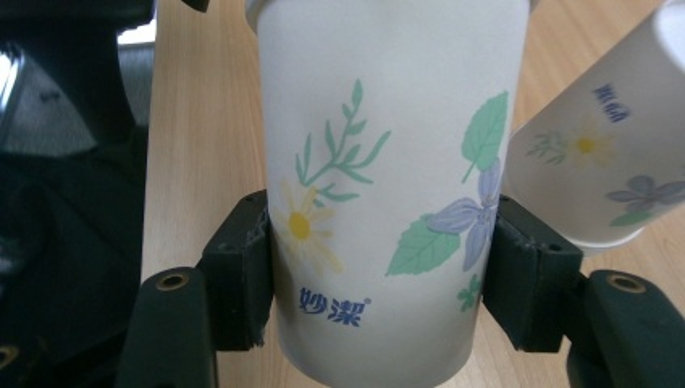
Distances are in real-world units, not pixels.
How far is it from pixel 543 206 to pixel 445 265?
10.5cm

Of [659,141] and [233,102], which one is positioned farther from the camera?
[233,102]

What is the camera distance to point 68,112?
1.070 metres

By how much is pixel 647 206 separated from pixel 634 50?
0.056 meters

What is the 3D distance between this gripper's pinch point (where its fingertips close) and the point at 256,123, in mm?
213

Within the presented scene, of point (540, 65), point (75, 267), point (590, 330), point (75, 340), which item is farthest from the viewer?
point (540, 65)

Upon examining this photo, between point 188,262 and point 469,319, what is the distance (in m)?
0.212

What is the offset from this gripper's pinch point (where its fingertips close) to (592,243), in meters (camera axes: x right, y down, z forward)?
(0.101, 0.015, 0.040)

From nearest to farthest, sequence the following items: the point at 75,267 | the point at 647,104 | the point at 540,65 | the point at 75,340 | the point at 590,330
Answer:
the point at 590,330
the point at 647,104
the point at 75,340
the point at 75,267
the point at 540,65

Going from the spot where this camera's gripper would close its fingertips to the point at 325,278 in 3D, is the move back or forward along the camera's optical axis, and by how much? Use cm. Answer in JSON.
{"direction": "back", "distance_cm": 4.0}

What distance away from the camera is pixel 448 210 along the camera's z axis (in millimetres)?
67

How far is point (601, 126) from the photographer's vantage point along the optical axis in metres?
0.119

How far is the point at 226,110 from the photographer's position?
0.994 feet

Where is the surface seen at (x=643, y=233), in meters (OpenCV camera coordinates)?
(0.233, 0.031, 0.268)

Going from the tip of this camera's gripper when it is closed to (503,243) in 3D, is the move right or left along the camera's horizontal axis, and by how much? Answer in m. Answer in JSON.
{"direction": "right", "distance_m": 0.028}

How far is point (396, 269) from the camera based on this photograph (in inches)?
2.74

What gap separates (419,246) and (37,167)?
387 millimetres

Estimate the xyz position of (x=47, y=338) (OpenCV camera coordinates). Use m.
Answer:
(-0.213, 0.105, 0.253)

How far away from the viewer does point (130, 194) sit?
32.3 cm

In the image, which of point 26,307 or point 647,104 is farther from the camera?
point 26,307

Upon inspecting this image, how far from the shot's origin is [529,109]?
0.318 m

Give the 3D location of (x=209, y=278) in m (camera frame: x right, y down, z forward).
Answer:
(-0.026, 0.017, 0.069)

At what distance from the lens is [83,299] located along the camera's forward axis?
0.269 metres

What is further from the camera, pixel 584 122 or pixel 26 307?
pixel 26 307

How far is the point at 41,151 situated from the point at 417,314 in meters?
1.296

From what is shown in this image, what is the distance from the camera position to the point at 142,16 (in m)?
0.354

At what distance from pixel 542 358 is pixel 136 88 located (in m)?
1.262
